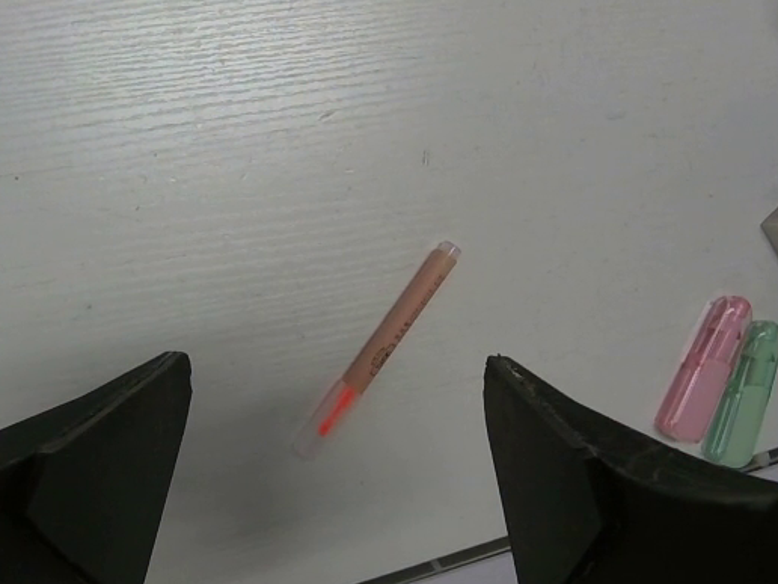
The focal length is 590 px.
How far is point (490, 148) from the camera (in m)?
0.28
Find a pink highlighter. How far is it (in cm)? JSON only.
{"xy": [689, 405], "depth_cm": 32.3}
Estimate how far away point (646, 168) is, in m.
0.30
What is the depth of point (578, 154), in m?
0.29
